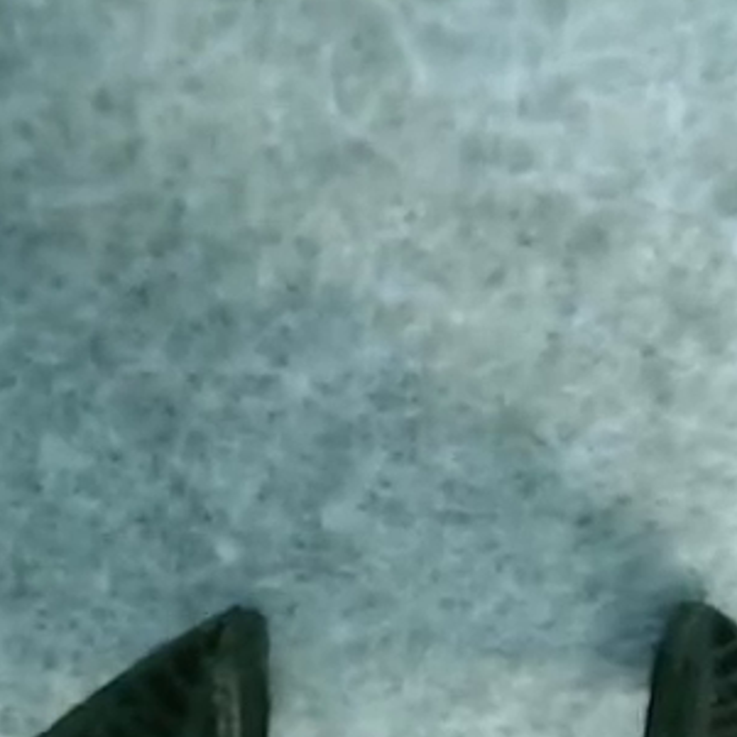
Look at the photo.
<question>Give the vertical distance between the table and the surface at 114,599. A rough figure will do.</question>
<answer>Around 0 in.</answer>
